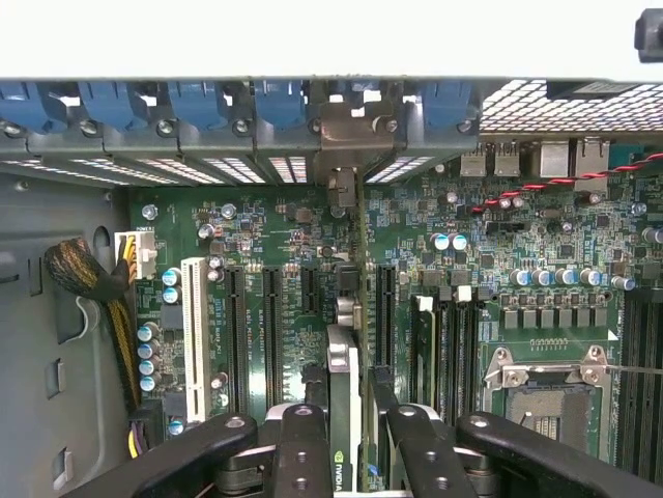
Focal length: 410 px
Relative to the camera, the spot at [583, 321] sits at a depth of 223 mm.
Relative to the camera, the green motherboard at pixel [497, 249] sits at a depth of 226 mm.
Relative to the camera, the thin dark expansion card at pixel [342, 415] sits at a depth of 154 mm.
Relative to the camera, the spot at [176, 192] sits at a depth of 216 mm.
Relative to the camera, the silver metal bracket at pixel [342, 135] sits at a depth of 107 mm.
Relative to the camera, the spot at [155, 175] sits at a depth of 166 mm.
